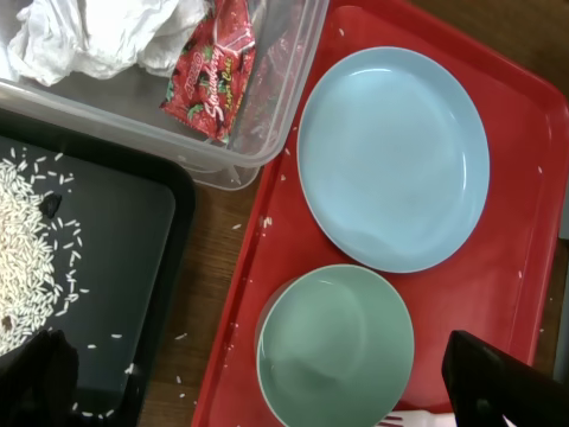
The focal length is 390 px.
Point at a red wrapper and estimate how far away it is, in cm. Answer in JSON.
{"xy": [216, 61], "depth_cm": 27.4}
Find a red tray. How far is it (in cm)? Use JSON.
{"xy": [479, 294], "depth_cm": 35.6}
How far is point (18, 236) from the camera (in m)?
0.245
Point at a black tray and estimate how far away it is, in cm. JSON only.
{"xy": [132, 201], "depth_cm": 26.8}
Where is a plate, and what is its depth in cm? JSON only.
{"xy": [392, 159], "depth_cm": 33.1}
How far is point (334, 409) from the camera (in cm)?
29.4
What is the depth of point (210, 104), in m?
0.270
